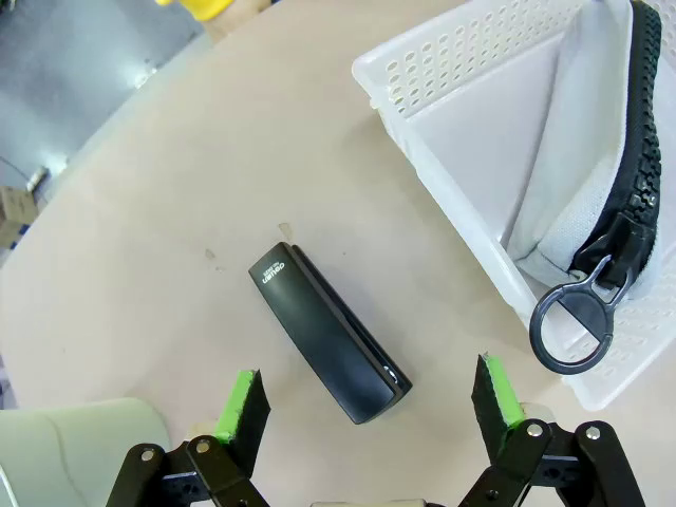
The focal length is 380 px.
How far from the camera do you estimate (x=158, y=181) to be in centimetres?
28.3

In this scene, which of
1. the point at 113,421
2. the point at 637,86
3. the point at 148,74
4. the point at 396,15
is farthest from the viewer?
the point at 148,74

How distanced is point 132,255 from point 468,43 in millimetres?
295

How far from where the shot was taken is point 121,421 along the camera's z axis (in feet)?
0.714

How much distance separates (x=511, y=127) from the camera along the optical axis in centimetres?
24.0

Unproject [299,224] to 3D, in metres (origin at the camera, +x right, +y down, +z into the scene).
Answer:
(-0.032, -0.033, 0.259)

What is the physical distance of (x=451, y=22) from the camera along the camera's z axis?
180mm

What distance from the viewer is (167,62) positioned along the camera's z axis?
1342 mm

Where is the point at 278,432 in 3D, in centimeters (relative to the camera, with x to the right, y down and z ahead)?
(-4.7, 11.2, 24.8)

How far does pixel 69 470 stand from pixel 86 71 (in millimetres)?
1577

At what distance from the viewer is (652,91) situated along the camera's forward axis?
0.519 feet

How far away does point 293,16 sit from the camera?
11.05 inches

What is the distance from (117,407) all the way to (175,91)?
0.875ft

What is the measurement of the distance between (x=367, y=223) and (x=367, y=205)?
12mm

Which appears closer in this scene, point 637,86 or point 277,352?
point 637,86

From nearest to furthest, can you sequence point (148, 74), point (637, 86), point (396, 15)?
point (637, 86)
point (396, 15)
point (148, 74)

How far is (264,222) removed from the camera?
0.866 ft

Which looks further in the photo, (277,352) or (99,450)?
(277,352)

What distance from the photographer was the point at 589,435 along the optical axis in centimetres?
8.4

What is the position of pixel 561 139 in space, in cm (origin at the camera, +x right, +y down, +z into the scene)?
(14.3, -8.8, 21.5)

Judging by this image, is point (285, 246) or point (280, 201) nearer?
point (285, 246)

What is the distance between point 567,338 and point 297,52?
296mm

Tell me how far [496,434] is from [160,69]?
176.4 centimetres
